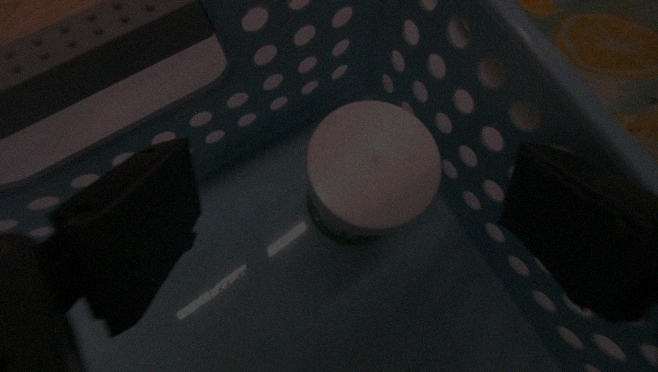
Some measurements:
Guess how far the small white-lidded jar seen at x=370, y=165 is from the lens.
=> 100 mm.
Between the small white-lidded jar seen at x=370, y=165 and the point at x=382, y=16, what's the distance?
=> 59 mm.
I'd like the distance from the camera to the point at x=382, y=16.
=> 121 mm.
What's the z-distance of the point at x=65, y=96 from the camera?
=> 84 mm.
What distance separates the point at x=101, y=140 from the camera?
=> 109 mm.
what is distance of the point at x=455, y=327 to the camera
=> 141 mm.
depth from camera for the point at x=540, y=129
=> 89 mm.
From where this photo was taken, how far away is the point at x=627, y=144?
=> 75 mm.
